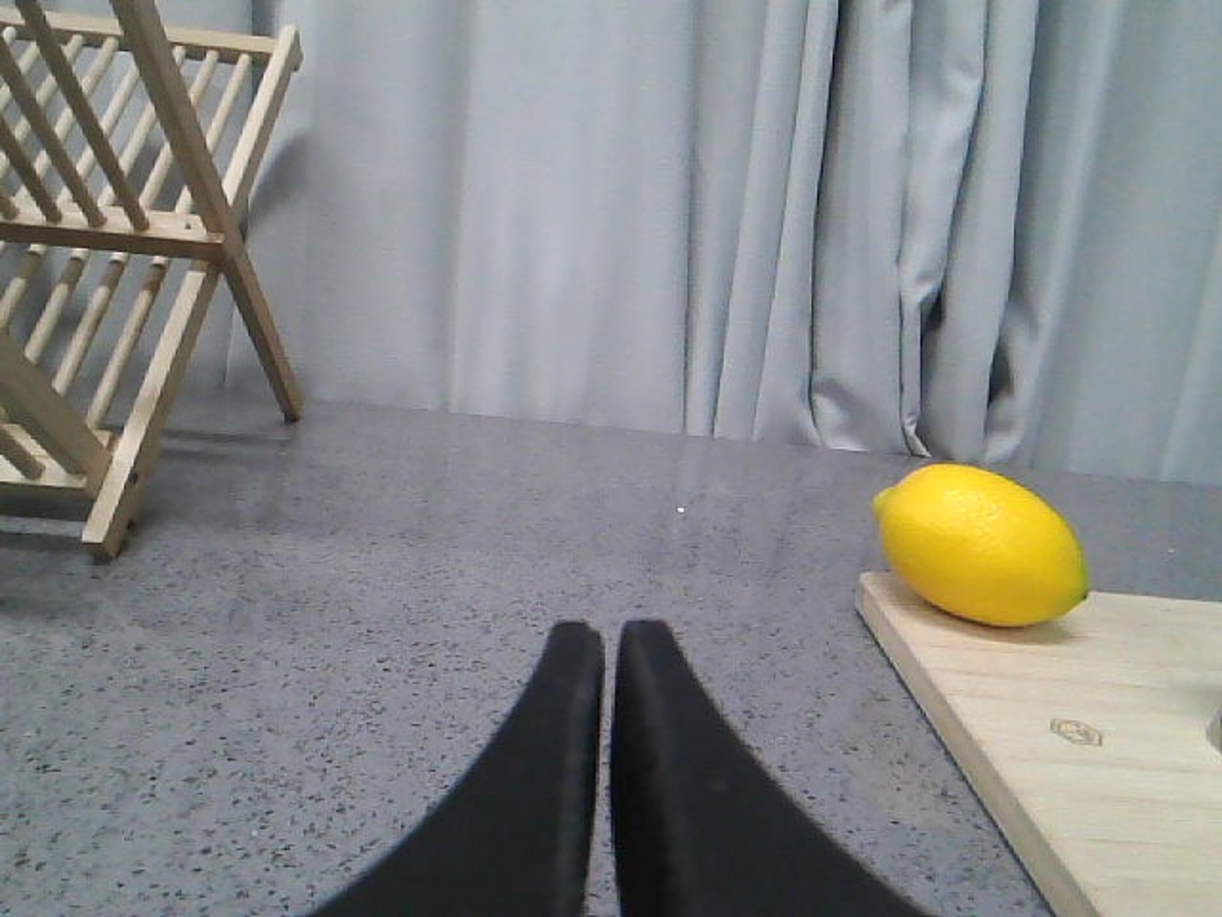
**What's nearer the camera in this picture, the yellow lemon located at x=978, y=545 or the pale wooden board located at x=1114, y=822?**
The pale wooden board

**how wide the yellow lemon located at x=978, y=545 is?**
6.2 cm

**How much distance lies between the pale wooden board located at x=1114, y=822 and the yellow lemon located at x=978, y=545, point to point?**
12.6 cm

